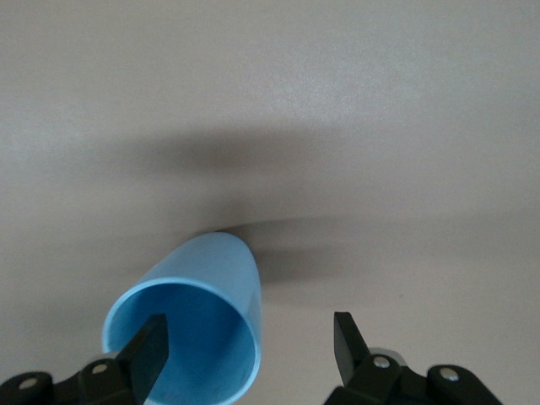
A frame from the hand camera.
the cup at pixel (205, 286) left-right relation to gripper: left
